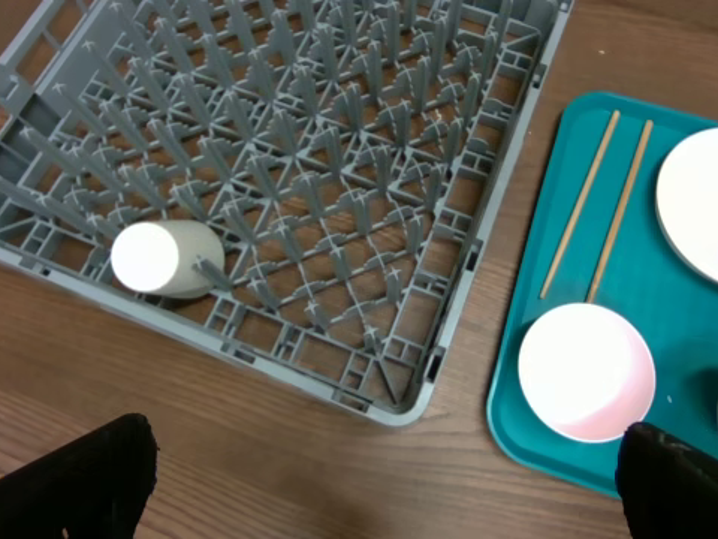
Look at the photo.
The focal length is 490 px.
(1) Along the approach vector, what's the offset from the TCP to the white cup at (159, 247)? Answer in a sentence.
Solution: Along the tool axis, the white cup at (159, 247) sits beyond the tool tip by 29 centimetres.
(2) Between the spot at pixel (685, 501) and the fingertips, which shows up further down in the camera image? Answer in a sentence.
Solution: The spot at pixel (685, 501) is further down in the camera image.
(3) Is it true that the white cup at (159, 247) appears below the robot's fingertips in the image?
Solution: No.
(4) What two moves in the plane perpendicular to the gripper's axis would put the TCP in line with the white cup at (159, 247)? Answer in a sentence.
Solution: The sideways and vertical offset from the gripper's axis to the white cup at (159, 247) is 19 centimetres left and 8 centimetres down.
